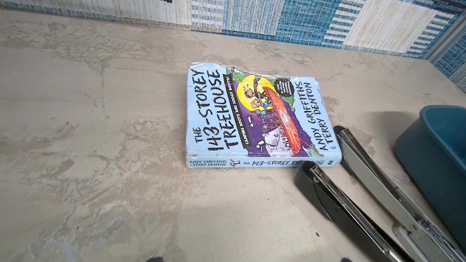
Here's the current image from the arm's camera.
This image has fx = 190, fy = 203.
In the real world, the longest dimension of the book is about 19.3 centimeters.
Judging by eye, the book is 24.6 centimeters from the camera.
